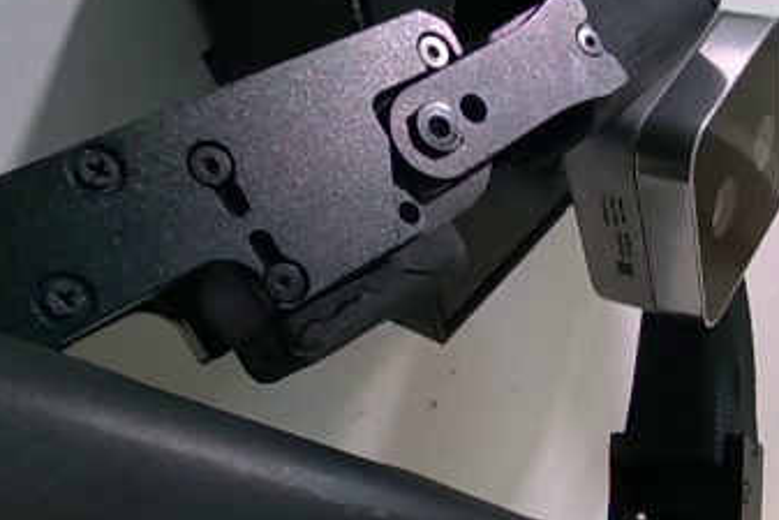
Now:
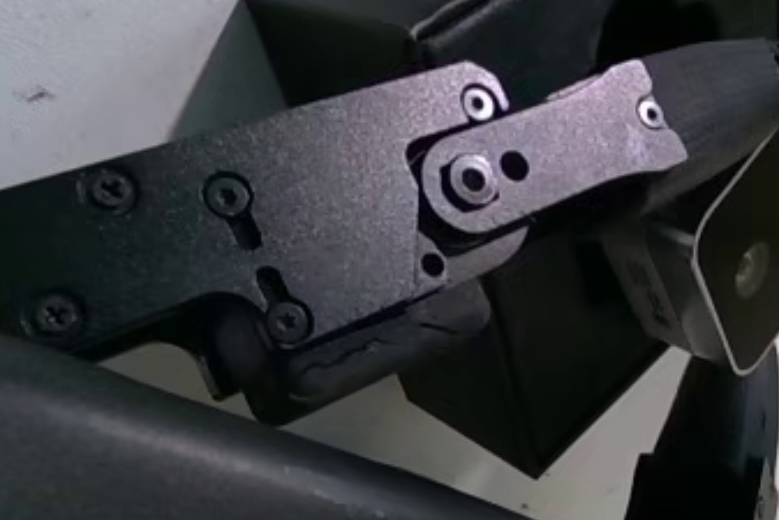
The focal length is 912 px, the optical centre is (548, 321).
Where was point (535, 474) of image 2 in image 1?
[443, 339]
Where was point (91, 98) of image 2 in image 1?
out of view
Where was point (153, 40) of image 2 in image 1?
out of view
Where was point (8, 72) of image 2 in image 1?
out of view
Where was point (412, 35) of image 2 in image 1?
out of view
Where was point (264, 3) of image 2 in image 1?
out of view
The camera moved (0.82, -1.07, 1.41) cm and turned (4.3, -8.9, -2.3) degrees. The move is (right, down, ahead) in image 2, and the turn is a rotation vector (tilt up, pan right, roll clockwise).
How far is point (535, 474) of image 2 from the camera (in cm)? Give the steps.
In image 1: (443, 339)
Lens distortion: small
Corrected for the turn = (443, 339) rotated by (-4.3, 8.9, 2.3) degrees = (583, 406)
Parallax in y = 406 − 474 = -68 px
Pixels from centre = 406 − 321 = 85 px
Depth = (focal length × move down − pixels from centre × move ahead) ÷ parallax = (912 × (-1.07) − 85 × 1.41) ÷ (-68) = (-975.84 − 119.85) ÷ (-68) = -1095.69 ÷ (-68) = 16.1 cm
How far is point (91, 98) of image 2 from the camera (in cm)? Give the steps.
In image 1: out of view, so can't triangulate
Estimated depth ≈ 11.9 cm
